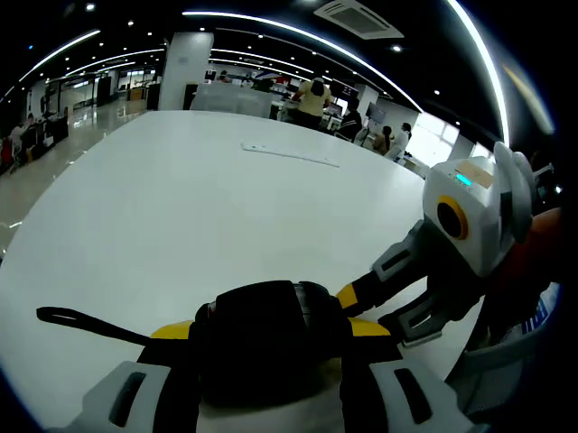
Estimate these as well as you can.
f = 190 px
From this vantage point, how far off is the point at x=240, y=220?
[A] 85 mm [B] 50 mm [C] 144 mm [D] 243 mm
D
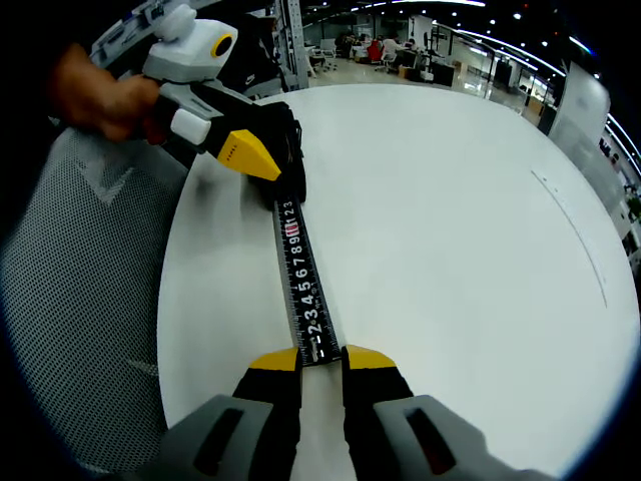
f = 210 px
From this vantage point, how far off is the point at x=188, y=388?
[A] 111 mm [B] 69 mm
A
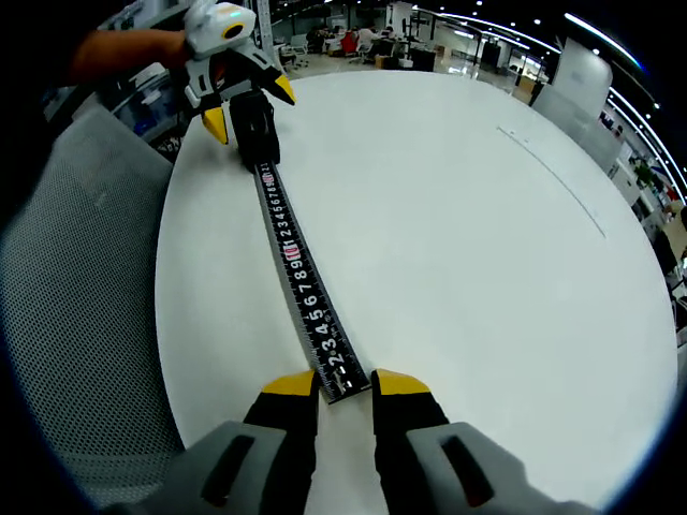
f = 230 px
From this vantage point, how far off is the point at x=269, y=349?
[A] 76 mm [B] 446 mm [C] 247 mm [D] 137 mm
D
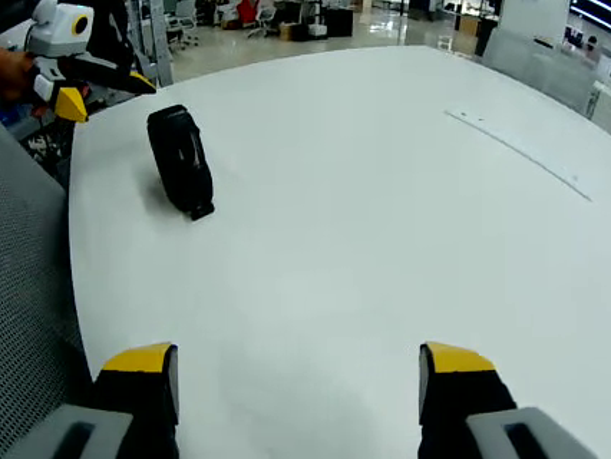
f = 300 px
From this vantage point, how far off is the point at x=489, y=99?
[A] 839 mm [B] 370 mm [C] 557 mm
C
